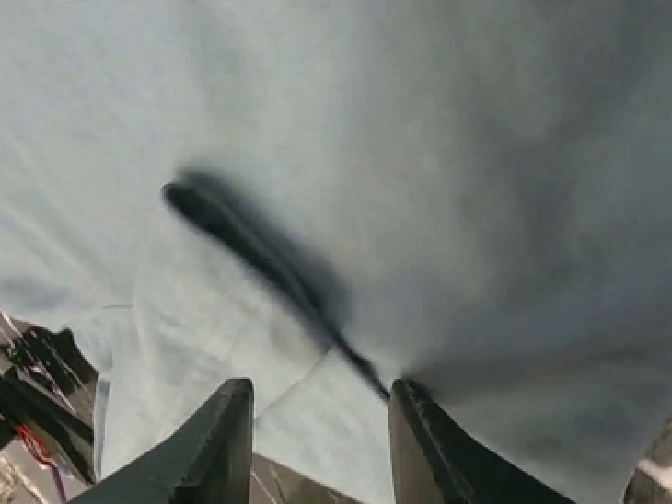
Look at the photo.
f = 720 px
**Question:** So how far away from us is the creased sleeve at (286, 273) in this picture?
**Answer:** Around 15.5 cm.

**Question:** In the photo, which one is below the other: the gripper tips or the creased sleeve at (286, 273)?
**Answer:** The gripper tips.

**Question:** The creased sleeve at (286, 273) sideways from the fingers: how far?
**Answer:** Left 0.7 cm.

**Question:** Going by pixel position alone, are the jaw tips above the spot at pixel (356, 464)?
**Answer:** Yes.

